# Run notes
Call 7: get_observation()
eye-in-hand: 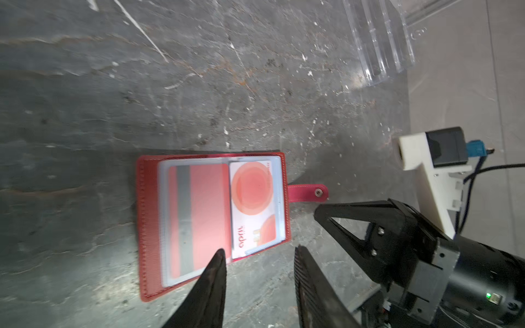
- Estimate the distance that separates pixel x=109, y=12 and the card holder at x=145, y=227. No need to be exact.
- 0.16 meters.
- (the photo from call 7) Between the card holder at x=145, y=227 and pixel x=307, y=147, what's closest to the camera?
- The card holder at x=145, y=227.
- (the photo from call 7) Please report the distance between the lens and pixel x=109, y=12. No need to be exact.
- 0.14 meters.
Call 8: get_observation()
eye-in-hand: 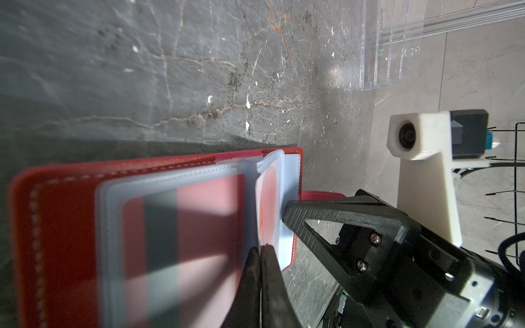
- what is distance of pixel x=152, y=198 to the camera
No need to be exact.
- 0.07 meters.
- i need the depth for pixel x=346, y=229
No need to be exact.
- 0.16 meters.
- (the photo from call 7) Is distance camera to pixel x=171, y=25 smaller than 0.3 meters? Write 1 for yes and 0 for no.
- 1
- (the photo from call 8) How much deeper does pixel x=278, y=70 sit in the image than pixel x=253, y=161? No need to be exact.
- 0.03 meters.
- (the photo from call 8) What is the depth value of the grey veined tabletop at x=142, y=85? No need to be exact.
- 0.07 meters.
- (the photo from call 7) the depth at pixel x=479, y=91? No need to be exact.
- 0.52 meters.
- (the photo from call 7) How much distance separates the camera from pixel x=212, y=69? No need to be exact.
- 0.19 meters.
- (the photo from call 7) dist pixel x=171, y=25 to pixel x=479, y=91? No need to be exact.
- 0.78 meters.
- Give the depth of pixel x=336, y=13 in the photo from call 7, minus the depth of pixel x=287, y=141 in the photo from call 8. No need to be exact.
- 0.20 meters.
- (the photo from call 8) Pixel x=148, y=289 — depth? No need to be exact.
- 0.07 meters.
